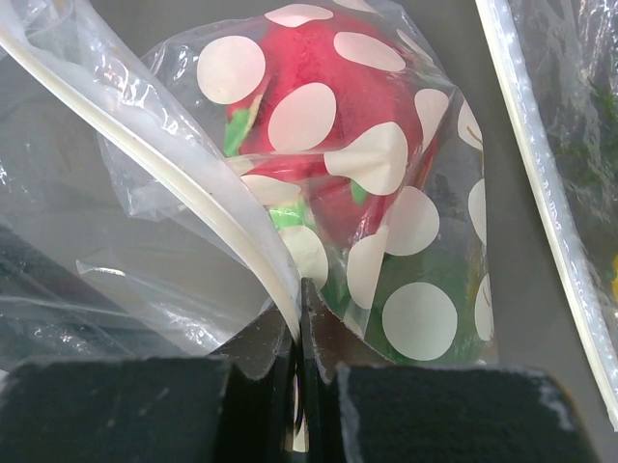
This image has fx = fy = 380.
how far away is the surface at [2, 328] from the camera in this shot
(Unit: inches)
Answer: 13.0
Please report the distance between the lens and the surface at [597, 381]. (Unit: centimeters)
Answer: 19.5
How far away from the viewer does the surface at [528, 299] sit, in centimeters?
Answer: 21.1
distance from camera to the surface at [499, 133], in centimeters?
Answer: 21.6
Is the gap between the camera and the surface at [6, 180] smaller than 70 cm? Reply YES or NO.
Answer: YES
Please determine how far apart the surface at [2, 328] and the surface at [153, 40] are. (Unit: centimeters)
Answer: 28.1
